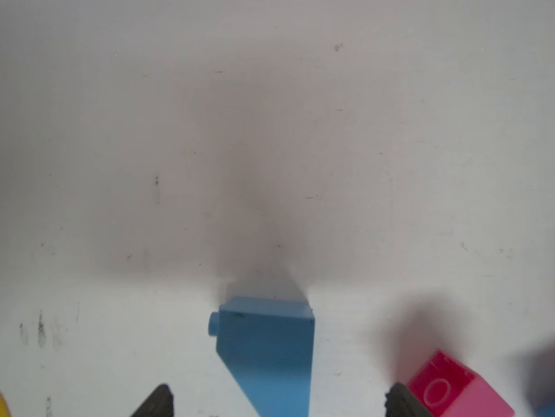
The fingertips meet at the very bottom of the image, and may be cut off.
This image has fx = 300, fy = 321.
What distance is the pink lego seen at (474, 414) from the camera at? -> About 11.5 cm.
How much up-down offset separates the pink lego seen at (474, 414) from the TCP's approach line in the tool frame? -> Shift 2.4 cm down to line up.
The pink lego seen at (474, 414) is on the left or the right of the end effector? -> Right, that's it.
